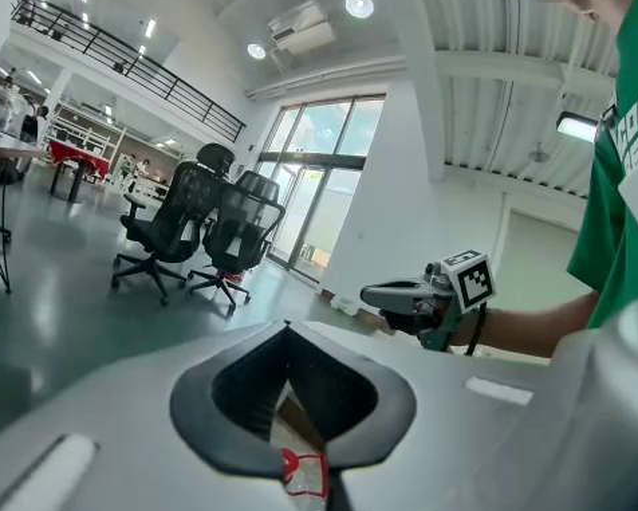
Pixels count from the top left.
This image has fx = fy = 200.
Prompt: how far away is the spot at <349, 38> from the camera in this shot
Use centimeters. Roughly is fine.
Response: The camera is 291 cm from the spot at <349, 38>.

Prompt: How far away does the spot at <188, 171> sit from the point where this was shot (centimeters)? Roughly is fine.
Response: 99 cm.

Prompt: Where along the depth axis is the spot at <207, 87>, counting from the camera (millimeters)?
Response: Looks like 3887 mm.

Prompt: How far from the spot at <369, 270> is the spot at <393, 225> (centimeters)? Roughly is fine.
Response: roughly 77 cm

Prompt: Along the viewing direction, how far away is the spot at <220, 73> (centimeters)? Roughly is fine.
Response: Somewhere near 392 cm.

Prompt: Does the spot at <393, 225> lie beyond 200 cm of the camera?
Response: Yes

